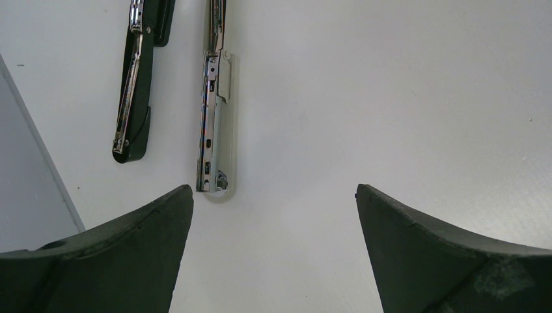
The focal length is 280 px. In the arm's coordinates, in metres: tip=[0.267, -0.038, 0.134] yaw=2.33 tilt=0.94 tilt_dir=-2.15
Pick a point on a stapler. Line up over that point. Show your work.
Stapler: at (150, 15)
Spot straight below the gripper: (315, 180)
Error right in the image ≈ -0.164 m
Error up in the image ≈ 0.170 m
Image right, in the arm's axes = (cos(yaw), sin(yaw)) = (cos(2.33), sin(2.33)) = (-0.688, 0.725)
Image up, in the arm's axes = (-sin(yaw), cos(yaw)) = (-0.725, -0.688)
Move = error right × image right + error up × image up = -0.164 × (-0.688, 0.725) + 0.170 × (-0.725, -0.688) = (-0.010, -0.236) m
New position = tip + move = (0.267, -0.038) + (-0.010, -0.236) = (0.257, -0.274) m
Distance to move = √((-0.010)² + (-0.236)²) = 0.236 m
Lined up already (within 0.02 m)? 0.236 ≥ 0.02, so no
